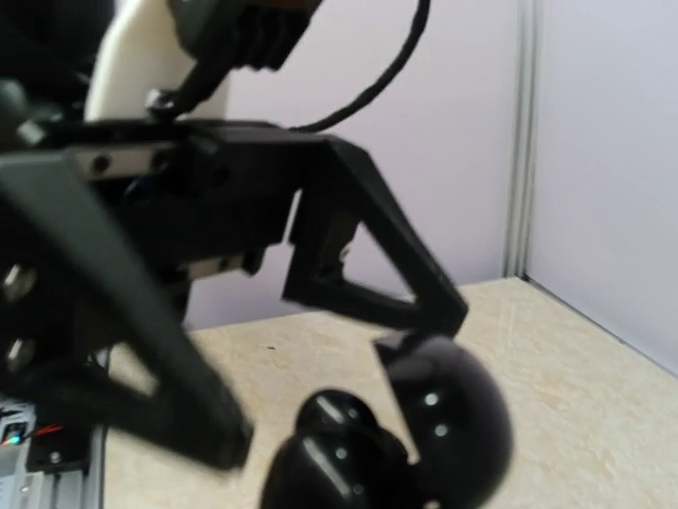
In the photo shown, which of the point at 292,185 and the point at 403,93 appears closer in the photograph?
the point at 292,185

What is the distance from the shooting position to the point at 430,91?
0.85m

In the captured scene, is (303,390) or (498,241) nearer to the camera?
(303,390)

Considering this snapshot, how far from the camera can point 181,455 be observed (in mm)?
102

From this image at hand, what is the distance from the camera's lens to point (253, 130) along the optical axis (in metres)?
0.18

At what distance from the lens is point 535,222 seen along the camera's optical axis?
37.66 inches

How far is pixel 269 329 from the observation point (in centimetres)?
80.1

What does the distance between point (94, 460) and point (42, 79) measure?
46.9 cm

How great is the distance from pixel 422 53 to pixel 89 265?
0.81 meters

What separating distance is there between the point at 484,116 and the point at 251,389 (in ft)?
1.95

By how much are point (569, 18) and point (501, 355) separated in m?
0.54

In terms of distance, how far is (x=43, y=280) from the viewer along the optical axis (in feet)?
0.38

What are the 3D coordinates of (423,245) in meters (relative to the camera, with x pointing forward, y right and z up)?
(0.174, 0.029, 0.003)

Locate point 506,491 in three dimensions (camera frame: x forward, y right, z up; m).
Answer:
(0.485, 0.168, -0.229)

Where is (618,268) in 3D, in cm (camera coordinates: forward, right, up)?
(77.1, 43.6, -2.1)

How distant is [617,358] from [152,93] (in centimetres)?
72.8

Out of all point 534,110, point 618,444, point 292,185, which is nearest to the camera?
point 292,185

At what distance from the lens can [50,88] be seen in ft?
0.60

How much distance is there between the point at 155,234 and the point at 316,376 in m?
0.54

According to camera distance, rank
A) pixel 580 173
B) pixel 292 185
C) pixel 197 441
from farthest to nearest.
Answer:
pixel 580 173 → pixel 292 185 → pixel 197 441

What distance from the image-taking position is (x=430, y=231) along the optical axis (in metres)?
0.94

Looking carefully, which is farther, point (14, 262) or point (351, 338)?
point (351, 338)

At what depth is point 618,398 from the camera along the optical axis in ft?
2.00
